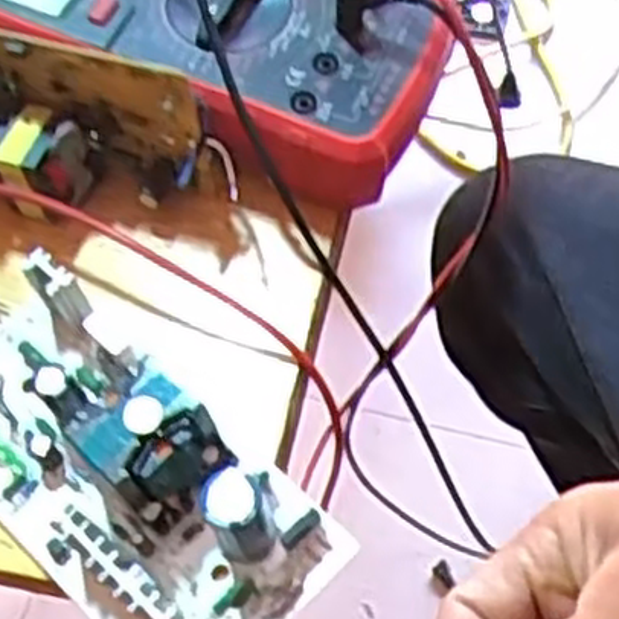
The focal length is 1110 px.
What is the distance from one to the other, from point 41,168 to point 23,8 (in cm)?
5.7

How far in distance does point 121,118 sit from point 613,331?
27.2cm

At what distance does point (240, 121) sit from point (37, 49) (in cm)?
7.1

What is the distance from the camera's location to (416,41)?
15.54 inches

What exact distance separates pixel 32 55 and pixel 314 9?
0.323ft

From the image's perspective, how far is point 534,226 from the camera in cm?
58.3

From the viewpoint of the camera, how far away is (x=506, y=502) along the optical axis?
35.94 inches

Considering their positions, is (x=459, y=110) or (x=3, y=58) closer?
(x=3, y=58)

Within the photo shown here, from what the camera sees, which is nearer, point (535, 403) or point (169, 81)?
point (169, 81)

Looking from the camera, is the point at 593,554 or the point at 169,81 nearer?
the point at 593,554

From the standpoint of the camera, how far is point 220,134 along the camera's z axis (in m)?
0.385

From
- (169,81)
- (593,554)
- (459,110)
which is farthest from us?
(459,110)

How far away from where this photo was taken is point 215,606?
333 mm

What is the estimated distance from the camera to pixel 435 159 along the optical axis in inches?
41.65

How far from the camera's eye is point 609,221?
563mm

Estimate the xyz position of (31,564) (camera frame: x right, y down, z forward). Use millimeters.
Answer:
(-88, 81, 353)

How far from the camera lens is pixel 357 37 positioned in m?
0.393

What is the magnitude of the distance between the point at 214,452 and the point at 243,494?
32 mm

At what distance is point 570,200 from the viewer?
583 millimetres

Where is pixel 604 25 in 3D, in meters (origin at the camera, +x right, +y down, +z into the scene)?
(0.356, -0.343, 1.324)

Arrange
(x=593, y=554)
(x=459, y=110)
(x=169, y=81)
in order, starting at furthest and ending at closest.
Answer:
(x=459, y=110)
(x=169, y=81)
(x=593, y=554)

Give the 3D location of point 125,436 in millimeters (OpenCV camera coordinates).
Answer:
(-53, 37, 321)

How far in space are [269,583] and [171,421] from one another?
60 mm
